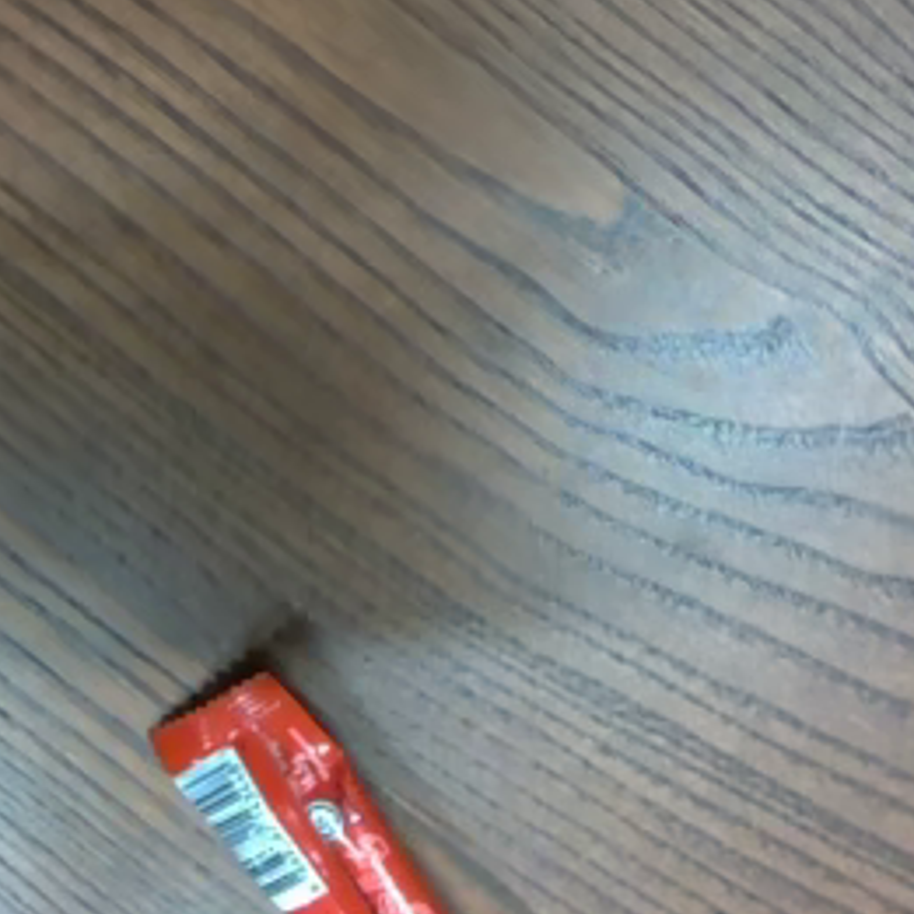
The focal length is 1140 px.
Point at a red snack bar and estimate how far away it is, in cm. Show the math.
Pixel: (250, 754)
Edge pixels: (260, 889), (369, 801)
Span in pixels = √((369 - 260)² + (889 - 801)²) = 140 px
True span ≈ 2.7 cm
Distance = focal length × true span / span in pixels = 1140 × 2.7 / 140 = 22.0 cm
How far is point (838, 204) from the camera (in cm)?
21.1
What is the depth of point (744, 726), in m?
0.220
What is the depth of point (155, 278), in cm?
21.8
